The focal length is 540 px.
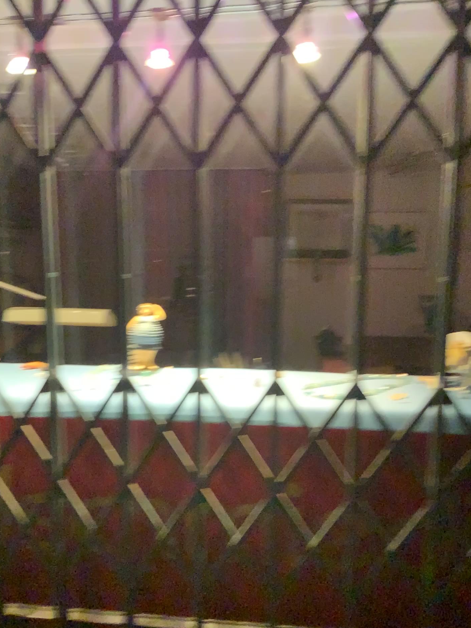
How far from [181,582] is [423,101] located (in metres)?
2.19

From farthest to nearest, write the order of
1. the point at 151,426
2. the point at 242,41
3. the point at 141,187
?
1. the point at 141,187
2. the point at 242,41
3. the point at 151,426

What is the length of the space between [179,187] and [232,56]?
259 centimetres

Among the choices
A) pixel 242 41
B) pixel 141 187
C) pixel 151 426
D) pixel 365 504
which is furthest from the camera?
pixel 141 187

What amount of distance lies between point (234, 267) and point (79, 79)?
264 cm

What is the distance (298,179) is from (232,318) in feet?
4.38

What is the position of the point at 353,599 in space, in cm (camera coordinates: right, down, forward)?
(25, 60, 114)

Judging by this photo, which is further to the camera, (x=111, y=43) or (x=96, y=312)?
(x=96, y=312)

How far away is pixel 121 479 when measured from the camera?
1.18 metres

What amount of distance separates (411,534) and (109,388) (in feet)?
2.33

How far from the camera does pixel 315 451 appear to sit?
1089 mm

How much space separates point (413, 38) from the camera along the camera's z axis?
1.65 metres

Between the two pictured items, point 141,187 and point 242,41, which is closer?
point 242,41

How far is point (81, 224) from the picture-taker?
4.26m

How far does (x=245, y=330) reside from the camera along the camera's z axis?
449cm

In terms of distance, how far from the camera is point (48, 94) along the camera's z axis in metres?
2.18

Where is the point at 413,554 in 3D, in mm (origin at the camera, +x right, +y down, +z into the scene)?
(361, 488, 1096)

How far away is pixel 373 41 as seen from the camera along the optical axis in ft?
5.08

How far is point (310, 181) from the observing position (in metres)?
4.60

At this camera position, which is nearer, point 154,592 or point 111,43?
point 111,43

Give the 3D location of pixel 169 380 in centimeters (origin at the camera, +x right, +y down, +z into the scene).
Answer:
(-15, 16, 126)

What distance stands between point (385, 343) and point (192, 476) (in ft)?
9.09

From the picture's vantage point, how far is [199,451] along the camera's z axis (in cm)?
115
